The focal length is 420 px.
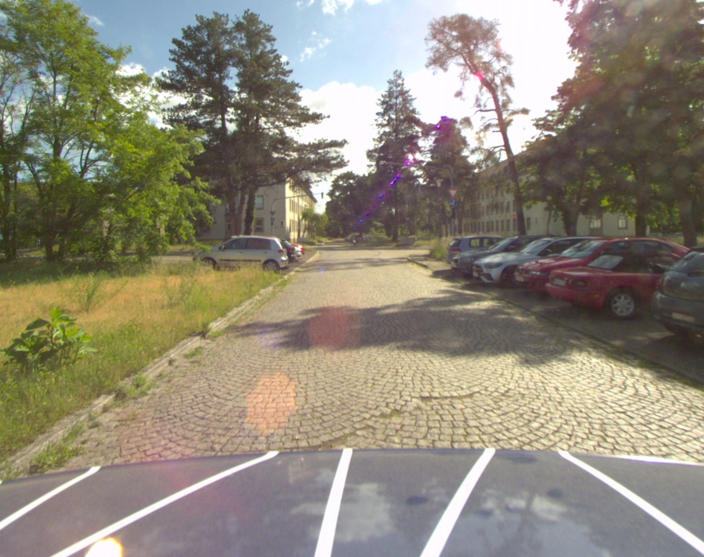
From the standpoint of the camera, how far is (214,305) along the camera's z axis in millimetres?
9341

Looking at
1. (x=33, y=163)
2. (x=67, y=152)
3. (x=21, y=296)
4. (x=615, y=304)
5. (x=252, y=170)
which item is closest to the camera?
(x=615, y=304)

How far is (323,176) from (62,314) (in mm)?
31322

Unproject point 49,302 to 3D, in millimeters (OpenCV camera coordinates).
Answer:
(-6310, 482, 8778)

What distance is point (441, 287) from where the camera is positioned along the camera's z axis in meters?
13.2

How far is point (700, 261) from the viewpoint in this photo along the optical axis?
5.81m

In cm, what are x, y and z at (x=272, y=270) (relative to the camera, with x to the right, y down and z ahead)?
(-316, -35, 1663)

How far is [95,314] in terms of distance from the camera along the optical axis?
850 centimetres

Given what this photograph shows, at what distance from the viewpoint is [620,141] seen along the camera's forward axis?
16957 millimetres

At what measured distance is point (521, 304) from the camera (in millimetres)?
10122

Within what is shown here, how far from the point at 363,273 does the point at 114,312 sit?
997 centimetres

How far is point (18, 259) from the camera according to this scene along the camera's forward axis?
566 inches

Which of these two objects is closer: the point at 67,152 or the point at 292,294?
the point at 292,294

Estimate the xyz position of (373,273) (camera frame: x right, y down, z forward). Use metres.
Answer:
(0.88, -0.25, 17.48)

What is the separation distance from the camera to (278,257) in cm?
1661

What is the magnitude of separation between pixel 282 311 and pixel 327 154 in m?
28.7

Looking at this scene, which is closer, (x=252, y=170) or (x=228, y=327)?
(x=228, y=327)

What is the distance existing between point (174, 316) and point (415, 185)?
160 ft

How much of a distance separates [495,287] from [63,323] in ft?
34.2

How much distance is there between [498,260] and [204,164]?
89.5ft

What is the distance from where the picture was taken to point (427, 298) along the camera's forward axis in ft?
35.7

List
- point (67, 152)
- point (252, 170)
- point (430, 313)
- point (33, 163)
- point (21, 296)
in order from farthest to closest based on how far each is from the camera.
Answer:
point (252, 170) → point (67, 152) → point (33, 163) → point (21, 296) → point (430, 313)

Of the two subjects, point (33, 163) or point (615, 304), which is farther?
point (33, 163)
